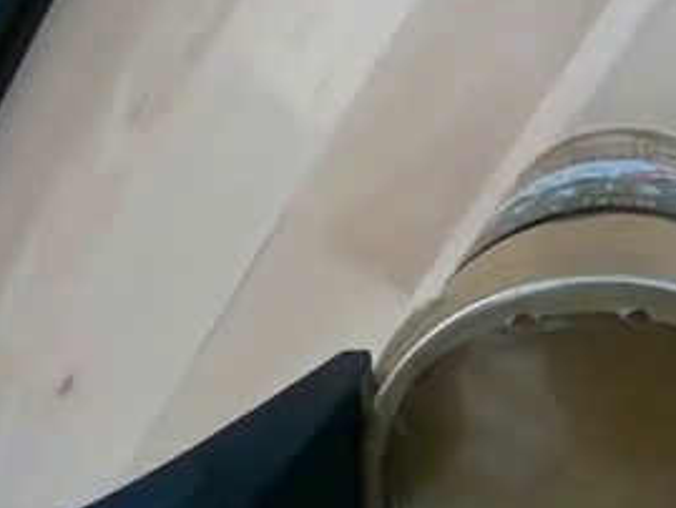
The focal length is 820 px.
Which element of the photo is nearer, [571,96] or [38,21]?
[571,96]

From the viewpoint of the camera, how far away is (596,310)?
0.080m

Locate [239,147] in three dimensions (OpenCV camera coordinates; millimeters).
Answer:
(-28, -32, 258)

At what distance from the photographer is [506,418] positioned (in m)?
0.086

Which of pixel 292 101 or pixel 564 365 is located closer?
pixel 564 365

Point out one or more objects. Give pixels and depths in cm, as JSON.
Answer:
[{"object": "round tan-topped spice jar", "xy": [609, 471], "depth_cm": 8.4}]

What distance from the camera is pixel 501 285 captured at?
85 millimetres

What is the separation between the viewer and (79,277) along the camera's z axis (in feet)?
0.934

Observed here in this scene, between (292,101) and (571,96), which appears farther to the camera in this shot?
(292,101)

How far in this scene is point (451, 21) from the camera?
23.0cm

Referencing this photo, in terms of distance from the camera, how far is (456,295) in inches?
3.57

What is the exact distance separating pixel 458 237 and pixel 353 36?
0.066 meters

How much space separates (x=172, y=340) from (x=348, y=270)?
6.5cm

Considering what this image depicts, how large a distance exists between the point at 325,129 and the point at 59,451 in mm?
145

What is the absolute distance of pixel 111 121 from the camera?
27.2 centimetres

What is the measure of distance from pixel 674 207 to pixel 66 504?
25.5 cm

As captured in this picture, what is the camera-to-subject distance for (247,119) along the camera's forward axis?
0.841 ft

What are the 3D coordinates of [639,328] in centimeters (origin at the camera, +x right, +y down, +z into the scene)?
(3.1, 0.8, 7.9)
